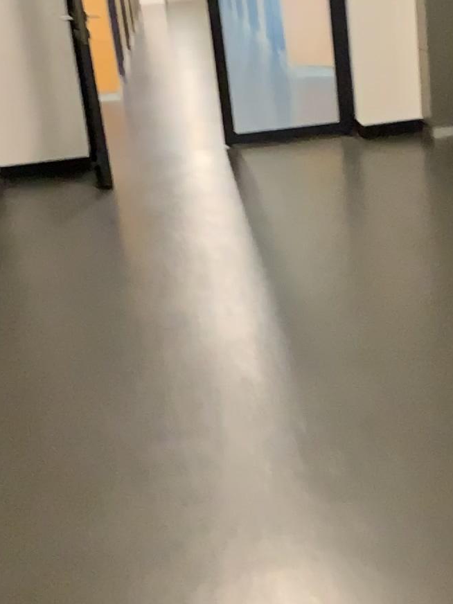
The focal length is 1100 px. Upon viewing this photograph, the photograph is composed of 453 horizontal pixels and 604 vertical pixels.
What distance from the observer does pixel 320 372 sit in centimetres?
375

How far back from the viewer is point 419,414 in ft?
11.0

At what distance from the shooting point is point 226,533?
2.82 m

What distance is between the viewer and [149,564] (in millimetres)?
2724

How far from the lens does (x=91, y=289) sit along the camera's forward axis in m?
4.97

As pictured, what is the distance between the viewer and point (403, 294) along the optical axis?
4.39 metres

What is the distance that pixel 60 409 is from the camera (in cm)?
376

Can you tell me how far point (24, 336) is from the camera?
451cm

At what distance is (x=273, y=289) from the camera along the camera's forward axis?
464cm
